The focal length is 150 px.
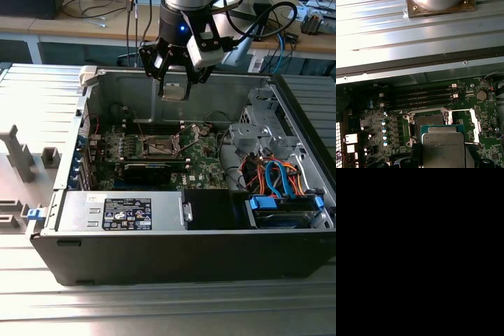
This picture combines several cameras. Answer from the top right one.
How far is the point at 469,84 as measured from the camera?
306 millimetres

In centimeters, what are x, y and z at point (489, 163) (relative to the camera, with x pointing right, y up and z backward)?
(4.7, -5.4, -9.6)

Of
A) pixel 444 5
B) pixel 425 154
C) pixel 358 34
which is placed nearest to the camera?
pixel 425 154

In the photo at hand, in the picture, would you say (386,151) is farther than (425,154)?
Yes

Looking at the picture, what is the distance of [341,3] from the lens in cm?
36.3

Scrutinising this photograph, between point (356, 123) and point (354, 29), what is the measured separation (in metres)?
0.209

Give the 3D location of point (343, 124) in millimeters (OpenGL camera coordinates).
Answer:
(-145, -77, -296)

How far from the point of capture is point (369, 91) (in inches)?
12.78

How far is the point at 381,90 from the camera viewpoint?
0.314 metres

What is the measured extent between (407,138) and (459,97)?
135 millimetres

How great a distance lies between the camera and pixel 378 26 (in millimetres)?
346

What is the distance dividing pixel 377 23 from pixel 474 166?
34.0 centimetres

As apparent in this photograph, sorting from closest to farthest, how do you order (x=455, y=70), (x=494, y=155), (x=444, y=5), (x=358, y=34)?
(x=455, y=70), (x=494, y=155), (x=444, y=5), (x=358, y=34)

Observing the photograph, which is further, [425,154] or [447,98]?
[447,98]

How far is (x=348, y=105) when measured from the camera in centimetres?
30.4

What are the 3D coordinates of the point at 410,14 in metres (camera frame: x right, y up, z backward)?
(-0.021, 0.153, -0.334)

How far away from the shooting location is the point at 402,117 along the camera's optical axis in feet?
1.026

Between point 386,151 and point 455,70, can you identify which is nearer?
point 455,70

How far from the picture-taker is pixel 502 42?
30.6cm

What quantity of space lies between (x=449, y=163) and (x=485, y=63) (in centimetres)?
11.2

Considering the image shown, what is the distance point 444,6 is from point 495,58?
209 mm

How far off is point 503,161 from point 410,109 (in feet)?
0.694

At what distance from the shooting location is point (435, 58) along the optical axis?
0.576ft
